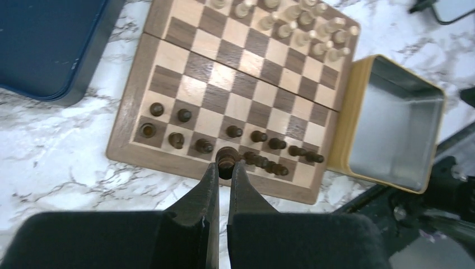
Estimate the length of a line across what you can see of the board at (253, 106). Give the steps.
True size ≈ 28.6 cm
Opposite edges: (129, 74), (334, 128)
Size in the image = √((334 − 129)² + (128 − 74)²) = 212 px
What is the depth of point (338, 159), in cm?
35.1
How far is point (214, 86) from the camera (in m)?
0.295
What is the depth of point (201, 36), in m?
0.287
